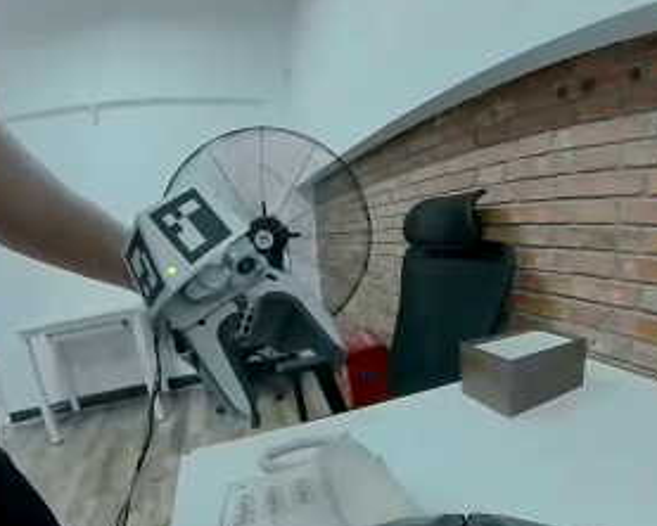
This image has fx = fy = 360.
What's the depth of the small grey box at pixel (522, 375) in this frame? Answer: 18.6 in.
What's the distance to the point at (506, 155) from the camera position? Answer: 36.8 in.
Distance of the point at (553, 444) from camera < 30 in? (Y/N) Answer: Y.
